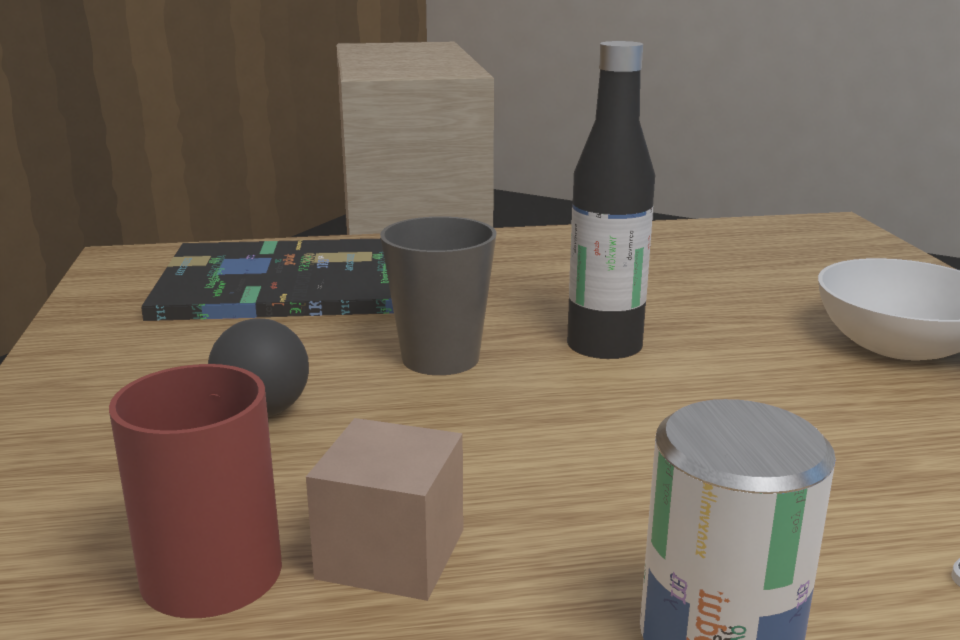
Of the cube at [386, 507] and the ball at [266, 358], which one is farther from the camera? the ball
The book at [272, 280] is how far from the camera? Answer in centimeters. 85.1 centimeters
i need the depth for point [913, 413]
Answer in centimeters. 65.1 centimeters
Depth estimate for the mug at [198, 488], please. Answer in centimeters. 43.3 centimeters
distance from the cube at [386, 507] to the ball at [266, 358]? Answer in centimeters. 19.0 centimeters
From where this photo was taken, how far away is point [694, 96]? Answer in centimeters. 403.6 centimeters
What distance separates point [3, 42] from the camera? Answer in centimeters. 270.4 centimeters
